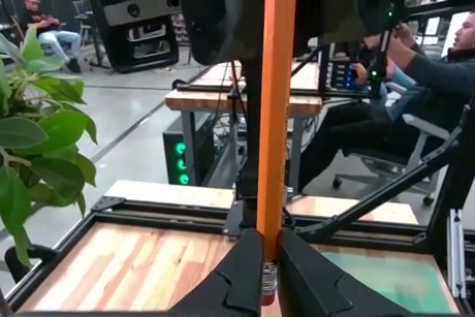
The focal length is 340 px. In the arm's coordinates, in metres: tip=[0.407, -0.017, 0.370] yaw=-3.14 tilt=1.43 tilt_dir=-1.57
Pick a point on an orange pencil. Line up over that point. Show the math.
Orange pencil: at (275, 123)
Where the gripper would land: (274, 246)
Gap right in the picture ≈ -0.001 m
Gap up in the picture ≈ 0.000 m
Picture right, in the arm's axes = (cos(yaw), sin(yaw)) = (cos(-3.14), sin(-3.14)) = (-1.000, -0.002)
Picture up, in the arm's axes = (-sin(yaw), cos(yaw)) = (0.002, -1.000)
Move = gap right × picture right + gap up × picture up = -0.001 × (-1.000, -0.002) + 0.000 × (0.002, -1.000) = (0.001, 0.000) m
Goal = tip + move = (0.407, -0.017) + (0.001, 0.000) = (0.408, -0.017) m
Distance to move = √(0.001² + 0.000²) = 0.001 m
Lined up before the move (within 0.02 m)? 0.001 < 0.02, so yes
